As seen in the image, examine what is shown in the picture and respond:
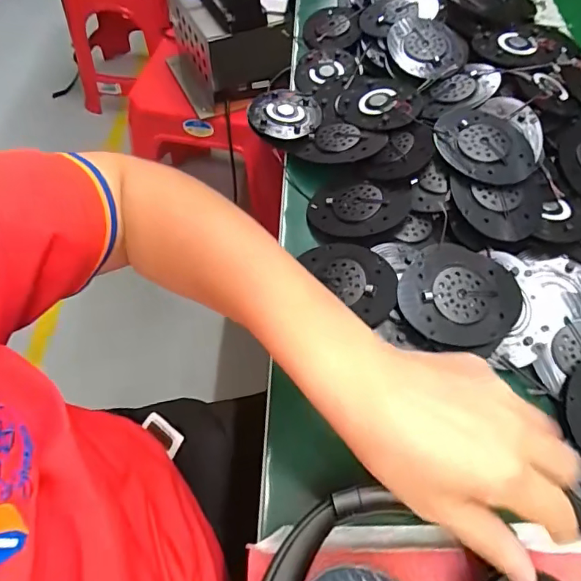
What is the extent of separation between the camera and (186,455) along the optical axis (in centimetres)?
51.8

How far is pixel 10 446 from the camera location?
225 millimetres

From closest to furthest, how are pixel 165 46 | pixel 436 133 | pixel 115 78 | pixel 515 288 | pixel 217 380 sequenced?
1. pixel 515 288
2. pixel 436 133
3. pixel 217 380
4. pixel 165 46
5. pixel 115 78

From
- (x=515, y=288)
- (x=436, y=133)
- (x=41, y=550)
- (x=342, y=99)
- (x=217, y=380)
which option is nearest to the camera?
(x=41, y=550)

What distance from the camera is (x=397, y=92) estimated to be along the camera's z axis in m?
0.444

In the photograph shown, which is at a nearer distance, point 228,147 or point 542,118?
point 542,118

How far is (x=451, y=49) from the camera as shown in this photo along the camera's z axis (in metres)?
0.450

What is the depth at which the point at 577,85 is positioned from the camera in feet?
1.462

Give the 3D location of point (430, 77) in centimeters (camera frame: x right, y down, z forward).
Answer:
(13.4, -20.5, 44.1)

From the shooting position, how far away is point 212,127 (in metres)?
0.860

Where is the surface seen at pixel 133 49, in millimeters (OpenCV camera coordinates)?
(-523, -809, 1538)

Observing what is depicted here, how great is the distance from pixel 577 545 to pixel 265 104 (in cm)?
40.9

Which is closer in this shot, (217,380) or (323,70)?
(323,70)

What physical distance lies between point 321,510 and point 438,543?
0.077 metres

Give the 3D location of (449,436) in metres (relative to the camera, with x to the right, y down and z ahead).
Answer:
(0.071, 0.063, 0.225)

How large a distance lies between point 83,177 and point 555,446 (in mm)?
287

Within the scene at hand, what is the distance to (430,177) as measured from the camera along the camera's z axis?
396 millimetres

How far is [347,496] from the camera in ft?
0.941

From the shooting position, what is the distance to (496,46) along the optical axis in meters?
0.453

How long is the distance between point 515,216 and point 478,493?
0.755ft

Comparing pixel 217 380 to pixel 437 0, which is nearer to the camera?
pixel 437 0

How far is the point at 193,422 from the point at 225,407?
0.063 m

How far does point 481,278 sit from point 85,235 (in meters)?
0.266
